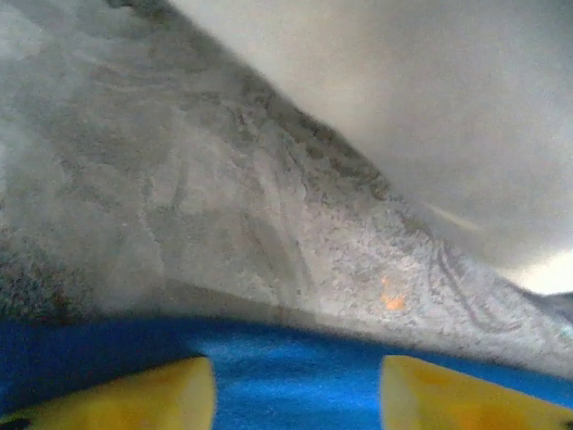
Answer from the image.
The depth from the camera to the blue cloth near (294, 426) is 4.4 inches.
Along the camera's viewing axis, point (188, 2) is 2.8 inches out.
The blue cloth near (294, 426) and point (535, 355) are 3.5 inches apart.
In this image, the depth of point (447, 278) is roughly 4.7 inches.
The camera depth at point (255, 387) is 4.1 inches.
